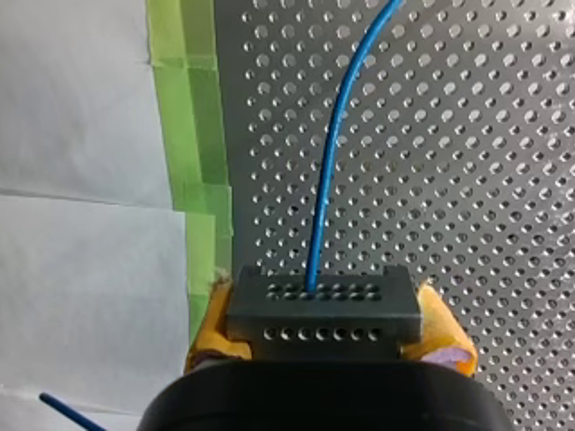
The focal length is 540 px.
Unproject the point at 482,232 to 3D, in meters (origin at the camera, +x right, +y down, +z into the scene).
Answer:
(0.160, 0.014, 0.437)

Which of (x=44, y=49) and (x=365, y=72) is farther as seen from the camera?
(x=44, y=49)

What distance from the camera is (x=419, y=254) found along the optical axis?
0.45m

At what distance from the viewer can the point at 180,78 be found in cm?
42.4

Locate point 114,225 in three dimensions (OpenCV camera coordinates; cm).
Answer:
(-15.2, 0.9, 48.4)

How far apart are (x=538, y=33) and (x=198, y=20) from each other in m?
0.24

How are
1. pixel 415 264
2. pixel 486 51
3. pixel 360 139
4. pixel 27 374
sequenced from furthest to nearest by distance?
pixel 27 374, pixel 415 264, pixel 360 139, pixel 486 51

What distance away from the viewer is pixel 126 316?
525 mm

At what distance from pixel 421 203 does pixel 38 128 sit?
32.0 cm

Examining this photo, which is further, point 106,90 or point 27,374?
point 27,374

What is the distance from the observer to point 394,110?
411 millimetres

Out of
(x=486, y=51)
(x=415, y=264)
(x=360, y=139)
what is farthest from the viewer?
(x=415, y=264)

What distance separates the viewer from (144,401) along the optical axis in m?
0.56

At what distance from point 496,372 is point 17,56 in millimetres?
486

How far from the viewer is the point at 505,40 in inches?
15.03

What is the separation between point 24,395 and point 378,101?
49.1 centimetres

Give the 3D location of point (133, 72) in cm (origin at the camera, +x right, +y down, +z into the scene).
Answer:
(-11.8, -11.0, 42.8)

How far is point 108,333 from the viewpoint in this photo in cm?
53.7

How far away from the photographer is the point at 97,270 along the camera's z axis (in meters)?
0.51

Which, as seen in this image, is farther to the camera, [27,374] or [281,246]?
[27,374]

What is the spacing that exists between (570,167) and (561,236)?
58mm

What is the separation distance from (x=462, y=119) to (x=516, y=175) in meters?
0.06

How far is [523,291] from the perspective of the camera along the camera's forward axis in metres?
0.45
